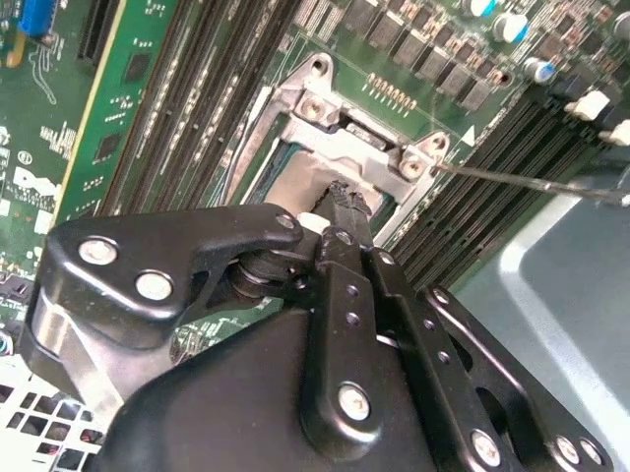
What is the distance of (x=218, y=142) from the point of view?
150 millimetres

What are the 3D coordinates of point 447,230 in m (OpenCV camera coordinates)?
(0.061, -0.002, 0.177)

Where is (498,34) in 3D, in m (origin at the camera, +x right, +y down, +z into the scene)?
(0.063, -0.068, 0.132)

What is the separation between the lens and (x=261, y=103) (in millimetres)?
143

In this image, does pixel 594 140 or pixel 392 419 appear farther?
pixel 594 140

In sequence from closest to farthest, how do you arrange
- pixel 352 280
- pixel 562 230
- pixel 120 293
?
pixel 120 293, pixel 352 280, pixel 562 230

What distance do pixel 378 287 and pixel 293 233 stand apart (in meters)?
0.028

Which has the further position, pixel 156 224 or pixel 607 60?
pixel 607 60

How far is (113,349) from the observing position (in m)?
0.065

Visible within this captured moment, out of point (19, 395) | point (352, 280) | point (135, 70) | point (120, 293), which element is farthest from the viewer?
point (19, 395)

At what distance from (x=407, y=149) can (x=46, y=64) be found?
132 millimetres

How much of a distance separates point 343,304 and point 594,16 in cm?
13.7

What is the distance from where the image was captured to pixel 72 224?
0.229 ft

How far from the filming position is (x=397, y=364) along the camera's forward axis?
86mm

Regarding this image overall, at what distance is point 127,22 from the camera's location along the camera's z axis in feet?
0.335

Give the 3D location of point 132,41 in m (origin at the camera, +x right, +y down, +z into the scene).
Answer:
(-0.051, -0.055, 0.110)

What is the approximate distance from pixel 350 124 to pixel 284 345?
0.321ft

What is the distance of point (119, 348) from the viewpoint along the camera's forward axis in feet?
0.216

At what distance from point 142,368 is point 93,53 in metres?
0.109

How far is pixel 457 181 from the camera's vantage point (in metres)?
0.165

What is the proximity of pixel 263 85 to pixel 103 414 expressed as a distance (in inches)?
4.50

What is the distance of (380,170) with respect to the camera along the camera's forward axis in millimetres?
154

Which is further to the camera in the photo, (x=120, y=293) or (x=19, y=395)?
(x=19, y=395)
